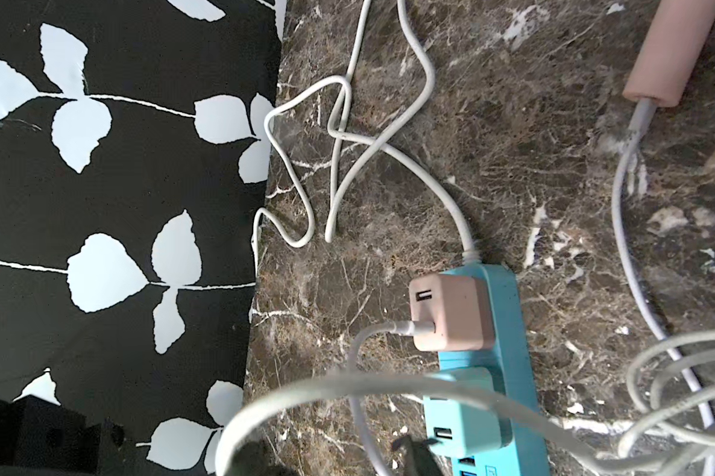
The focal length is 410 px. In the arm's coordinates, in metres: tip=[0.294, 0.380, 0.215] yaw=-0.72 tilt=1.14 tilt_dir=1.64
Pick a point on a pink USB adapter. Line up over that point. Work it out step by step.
Pink USB adapter: pixel (451, 313)
Spot straight below the gripper: (670, 387)
Gap right in the picture: about -0.072 m
Gap up in the picture: about 0.032 m
Picture right, in the arm's axes = (cos(yaw), sin(yaw)) = (cos(-0.72), sin(-0.72)) = (0.752, -0.659)
Picture up, in the arm's axes = (-sin(yaw), cos(yaw)) = (0.659, 0.752)
Move = gap right * picture right + gap up * picture up = -0.072 * (0.752, -0.659) + 0.032 * (0.659, 0.752) = (-0.033, 0.072) m
Goal = tip + move = (0.294, 0.380) + (-0.033, 0.072) = (0.261, 0.452) m
Length of the move = sqrt((-0.033)^2 + 0.072^2) = 0.079 m
Lined up before the move (within 0.02 m)? 0.079 >= 0.02, so no
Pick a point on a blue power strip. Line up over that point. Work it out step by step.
Blue power strip: pixel (514, 366)
Spot straight below the gripper: (670, 387)
Gap right in the picture: about -0.071 m
Gap up in the picture: about 0.004 m
Picture right, in the arm's axes = (cos(yaw), sin(yaw)) = (cos(-0.72), sin(-0.72)) = (0.752, -0.659)
Picture up, in the arm's axes = (-sin(yaw), cos(yaw)) = (0.659, 0.752)
Move = gap right * picture right + gap up * picture up = -0.071 * (0.752, -0.659) + 0.004 * (0.659, 0.752) = (-0.051, 0.050) m
Goal = tip + move = (0.294, 0.380) + (-0.051, 0.050) = (0.243, 0.430) m
Length of the move = sqrt((-0.051)^2 + 0.050^2) = 0.071 m
Lined up before the move (within 0.02 m)? 0.071 >= 0.02, so no
